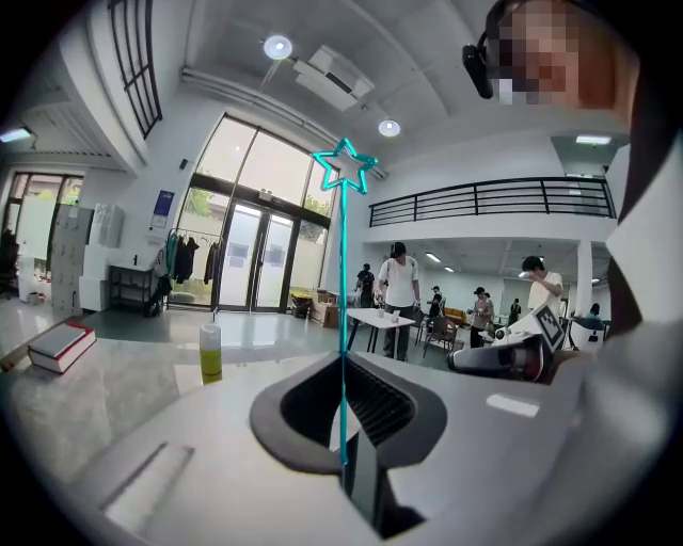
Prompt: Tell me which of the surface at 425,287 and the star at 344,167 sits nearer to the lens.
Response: Looks like the star at 344,167.

